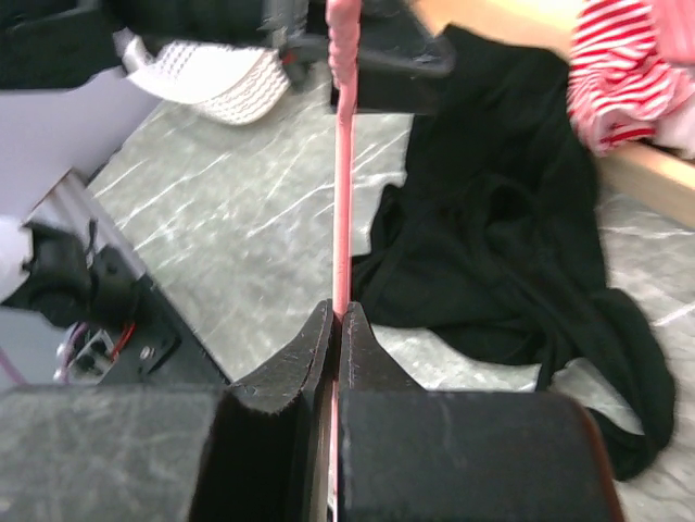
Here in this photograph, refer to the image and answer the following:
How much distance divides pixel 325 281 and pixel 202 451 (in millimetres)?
415

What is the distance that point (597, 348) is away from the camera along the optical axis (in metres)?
0.30

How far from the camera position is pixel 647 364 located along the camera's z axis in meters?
0.30

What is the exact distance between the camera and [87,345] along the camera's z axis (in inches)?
20.17

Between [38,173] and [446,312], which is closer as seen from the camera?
[446,312]

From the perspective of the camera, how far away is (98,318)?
1.526ft

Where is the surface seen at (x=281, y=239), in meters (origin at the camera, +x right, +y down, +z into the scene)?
(-0.084, -0.021, 0.483)

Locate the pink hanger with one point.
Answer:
(340, 163)

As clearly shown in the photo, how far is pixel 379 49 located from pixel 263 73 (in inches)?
12.88

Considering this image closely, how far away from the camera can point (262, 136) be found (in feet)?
1.81

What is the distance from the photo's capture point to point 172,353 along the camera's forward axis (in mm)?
478

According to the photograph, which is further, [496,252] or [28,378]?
[28,378]

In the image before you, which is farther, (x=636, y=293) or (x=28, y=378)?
(x=28, y=378)

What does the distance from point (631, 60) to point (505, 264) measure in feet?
0.58

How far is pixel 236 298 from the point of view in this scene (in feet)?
1.57

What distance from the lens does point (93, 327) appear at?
492mm

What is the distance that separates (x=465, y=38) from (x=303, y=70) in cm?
23.3

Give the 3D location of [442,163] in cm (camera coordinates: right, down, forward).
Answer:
(8.6, -9.4, 42.2)
